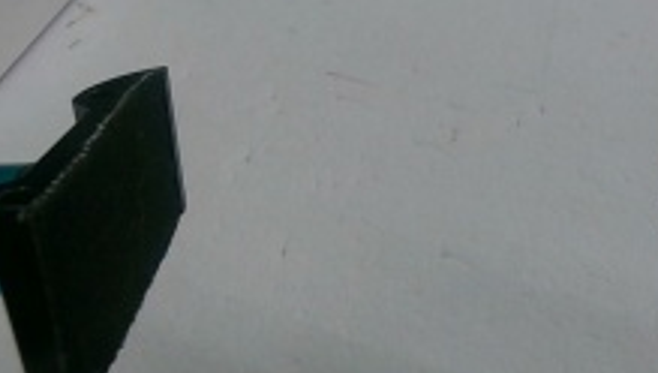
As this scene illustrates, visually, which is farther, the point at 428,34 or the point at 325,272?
the point at 428,34

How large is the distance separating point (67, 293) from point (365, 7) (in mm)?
180

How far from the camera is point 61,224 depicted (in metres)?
0.074

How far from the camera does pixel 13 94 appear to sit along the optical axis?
197 mm

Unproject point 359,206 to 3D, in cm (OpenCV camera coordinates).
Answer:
(0.8, 0.5, 16.6)

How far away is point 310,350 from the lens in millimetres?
139

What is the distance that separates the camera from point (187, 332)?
0.464 feet

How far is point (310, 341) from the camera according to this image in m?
0.140

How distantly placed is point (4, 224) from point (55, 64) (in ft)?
0.505

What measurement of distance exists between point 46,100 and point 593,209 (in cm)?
15.6

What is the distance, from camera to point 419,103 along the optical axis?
0.193 metres

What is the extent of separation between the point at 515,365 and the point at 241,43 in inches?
5.29

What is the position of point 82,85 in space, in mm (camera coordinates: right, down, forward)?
(-74, -30, 199)

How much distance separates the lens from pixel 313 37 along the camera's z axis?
0.218 meters

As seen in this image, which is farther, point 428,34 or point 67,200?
point 428,34

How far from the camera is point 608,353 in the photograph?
13.7 centimetres

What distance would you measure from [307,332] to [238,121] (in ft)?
0.234

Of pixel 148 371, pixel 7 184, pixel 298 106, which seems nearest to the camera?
pixel 7 184

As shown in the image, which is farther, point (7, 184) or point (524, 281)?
point (524, 281)

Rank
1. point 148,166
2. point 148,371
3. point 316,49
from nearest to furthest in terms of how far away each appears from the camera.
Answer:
point 148,166 < point 148,371 < point 316,49

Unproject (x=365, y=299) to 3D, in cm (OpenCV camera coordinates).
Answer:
(0.8, 2.5, 14.7)

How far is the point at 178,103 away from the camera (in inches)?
7.64

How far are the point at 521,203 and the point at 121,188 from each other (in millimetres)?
110
